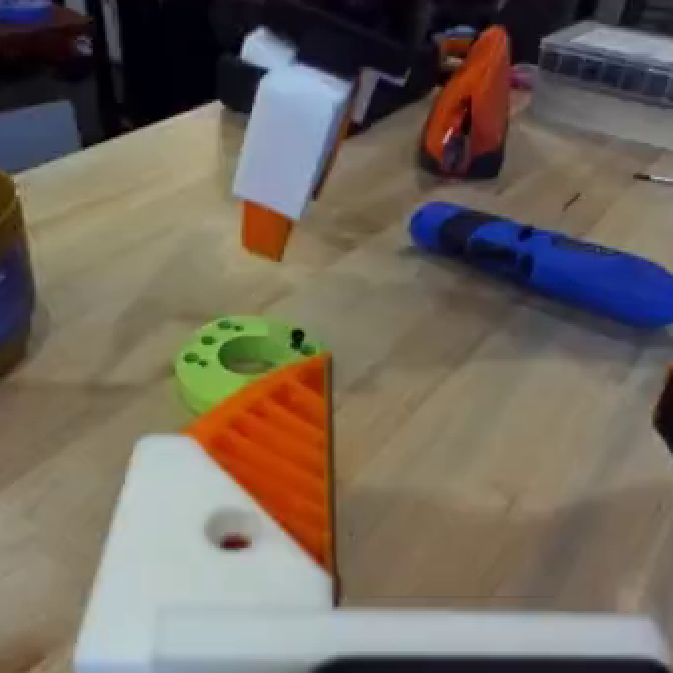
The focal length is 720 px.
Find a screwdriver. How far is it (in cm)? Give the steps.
Position in the image: (598, 278)
Endpoints: (556, 299), (574, 240)
Apparent size = sqrt((574 - 556)^2 + (299 - 240)^2) = 62 px
True size: about 4.3 cm
Depth = focal length * true size / apparent size = 720 * 4.3 / 62 = 49.9 cm
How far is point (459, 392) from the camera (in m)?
0.444
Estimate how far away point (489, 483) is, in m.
0.385
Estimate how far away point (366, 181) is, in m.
0.680
